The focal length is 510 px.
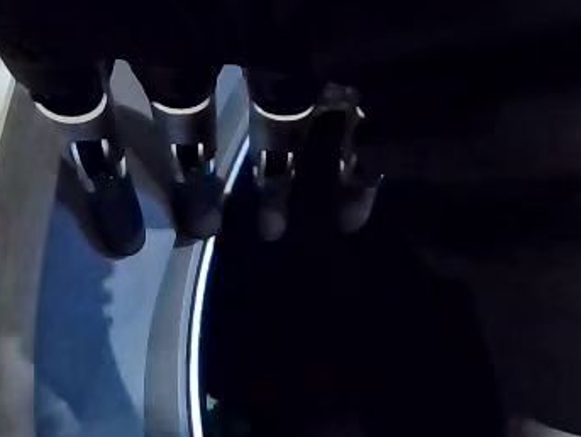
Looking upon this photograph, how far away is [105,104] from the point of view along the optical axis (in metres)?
0.120

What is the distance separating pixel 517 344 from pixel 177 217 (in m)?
0.125

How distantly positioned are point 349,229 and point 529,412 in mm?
103

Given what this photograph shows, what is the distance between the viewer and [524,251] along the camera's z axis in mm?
62

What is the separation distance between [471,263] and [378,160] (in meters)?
0.019

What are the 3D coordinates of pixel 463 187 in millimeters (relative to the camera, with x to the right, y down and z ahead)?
(20, -3, 62)

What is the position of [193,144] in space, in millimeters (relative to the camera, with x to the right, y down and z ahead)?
(-27, -20, 150)

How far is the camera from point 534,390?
0.069m

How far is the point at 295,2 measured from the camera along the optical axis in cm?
7.0

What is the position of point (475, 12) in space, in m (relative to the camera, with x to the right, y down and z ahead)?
(0.019, -0.021, 0.058)

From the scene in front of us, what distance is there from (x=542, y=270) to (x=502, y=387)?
0.023 metres

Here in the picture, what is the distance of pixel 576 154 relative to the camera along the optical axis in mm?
56

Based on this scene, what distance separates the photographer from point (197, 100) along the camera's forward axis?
0.443ft

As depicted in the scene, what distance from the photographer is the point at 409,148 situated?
0.066 metres

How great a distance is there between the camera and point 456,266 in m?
0.067

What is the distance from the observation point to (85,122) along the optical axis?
12.3 centimetres
